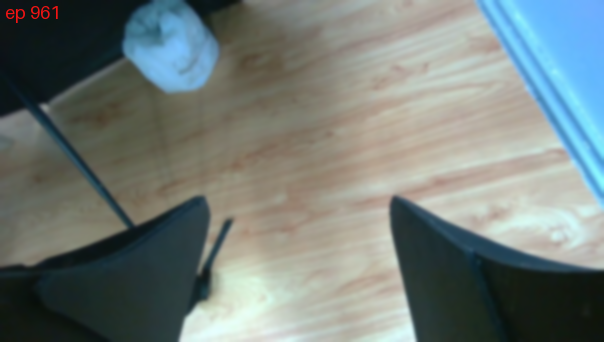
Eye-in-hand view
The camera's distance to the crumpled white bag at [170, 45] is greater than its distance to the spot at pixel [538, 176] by 9.7 centimeters.
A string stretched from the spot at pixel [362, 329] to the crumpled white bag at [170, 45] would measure 46.6 centimeters.
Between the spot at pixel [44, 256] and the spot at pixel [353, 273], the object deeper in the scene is the spot at pixel [44, 256].
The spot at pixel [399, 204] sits 13.4 centimeters from the camera.
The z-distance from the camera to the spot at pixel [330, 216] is 40.3 centimeters.
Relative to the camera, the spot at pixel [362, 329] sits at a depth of 35.0 centimeters.
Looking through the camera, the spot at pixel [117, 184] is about 51.5 centimeters away.
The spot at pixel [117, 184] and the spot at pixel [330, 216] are 36.9 centimeters apart.
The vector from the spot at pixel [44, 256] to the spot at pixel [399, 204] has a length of 61.2 centimeters.
